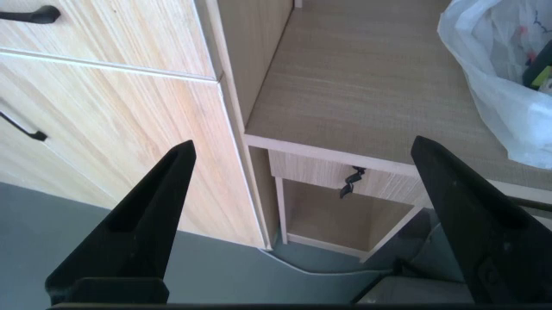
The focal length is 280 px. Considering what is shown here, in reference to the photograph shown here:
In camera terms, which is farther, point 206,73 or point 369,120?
point 369,120

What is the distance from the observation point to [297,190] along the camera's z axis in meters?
0.97

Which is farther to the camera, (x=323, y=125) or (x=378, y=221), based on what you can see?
(x=378, y=221)

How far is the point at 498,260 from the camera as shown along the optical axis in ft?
0.27

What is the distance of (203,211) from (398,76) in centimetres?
53.0

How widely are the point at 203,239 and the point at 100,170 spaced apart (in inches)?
19.04

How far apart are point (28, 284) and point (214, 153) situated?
0.99 meters

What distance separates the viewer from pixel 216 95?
325 mm

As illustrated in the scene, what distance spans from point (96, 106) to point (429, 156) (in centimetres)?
43.8

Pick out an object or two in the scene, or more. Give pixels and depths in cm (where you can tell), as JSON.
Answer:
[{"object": "bag", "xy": [500, 77]}, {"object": "grey floor", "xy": [45, 239], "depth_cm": 103.2}]

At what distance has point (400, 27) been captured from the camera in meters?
0.51

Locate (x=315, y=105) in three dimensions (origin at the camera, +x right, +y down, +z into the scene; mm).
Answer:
(58, -82, 421)

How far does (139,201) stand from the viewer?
0.310ft

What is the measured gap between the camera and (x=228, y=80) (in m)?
0.33

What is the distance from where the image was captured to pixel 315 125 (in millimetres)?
402

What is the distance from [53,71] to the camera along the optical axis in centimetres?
35.8

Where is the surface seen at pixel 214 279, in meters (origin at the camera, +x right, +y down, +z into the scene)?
(-0.206, 0.398, 0.945)

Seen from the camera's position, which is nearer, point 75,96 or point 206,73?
point 206,73
